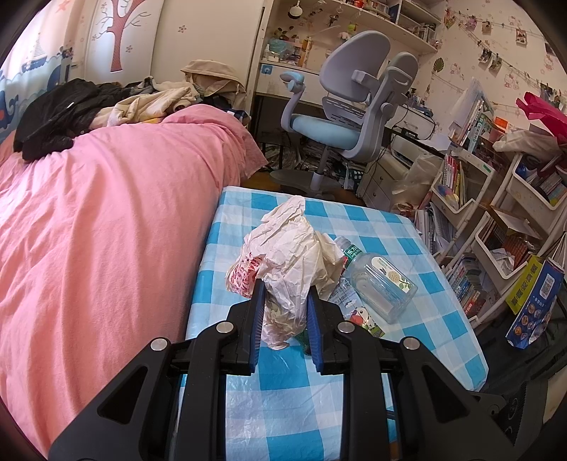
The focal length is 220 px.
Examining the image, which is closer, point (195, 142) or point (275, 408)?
point (275, 408)

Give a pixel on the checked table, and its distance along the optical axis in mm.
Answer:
[437, 322], 295 mm

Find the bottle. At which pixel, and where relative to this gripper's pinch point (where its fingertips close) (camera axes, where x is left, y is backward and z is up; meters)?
(379, 284), offset (-0.143, -0.160, -0.042)

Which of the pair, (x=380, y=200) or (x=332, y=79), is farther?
(x=380, y=200)

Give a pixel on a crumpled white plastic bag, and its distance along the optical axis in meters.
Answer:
(289, 248), 0.110 meters

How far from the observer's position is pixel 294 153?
159.1 centimetres

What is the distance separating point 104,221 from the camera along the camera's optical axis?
0.806 ft

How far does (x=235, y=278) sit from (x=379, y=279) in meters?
0.242

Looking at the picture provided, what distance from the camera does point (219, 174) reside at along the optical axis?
494 mm

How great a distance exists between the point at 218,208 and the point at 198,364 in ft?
1.249

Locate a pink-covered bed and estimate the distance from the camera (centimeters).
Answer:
(106, 213), 25.9 centimeters

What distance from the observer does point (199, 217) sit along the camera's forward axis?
1.161ft

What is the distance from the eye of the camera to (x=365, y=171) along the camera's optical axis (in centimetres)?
145.5

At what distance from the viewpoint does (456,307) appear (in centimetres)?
32.4

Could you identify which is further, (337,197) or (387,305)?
(337,197)

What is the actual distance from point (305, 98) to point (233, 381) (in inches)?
51.49

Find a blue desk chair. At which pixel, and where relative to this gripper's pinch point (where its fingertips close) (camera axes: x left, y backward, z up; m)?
[340, 117], offset (-0.219, -0.589, 0.460)

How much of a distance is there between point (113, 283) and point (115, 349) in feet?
0.257

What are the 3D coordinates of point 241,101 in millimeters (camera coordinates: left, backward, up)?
(210, -985, 677)

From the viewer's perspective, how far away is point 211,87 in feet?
2.885

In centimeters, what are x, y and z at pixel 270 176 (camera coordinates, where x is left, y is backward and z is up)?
(6.1, -111.5, 28.8)

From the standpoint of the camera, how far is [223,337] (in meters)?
0.070
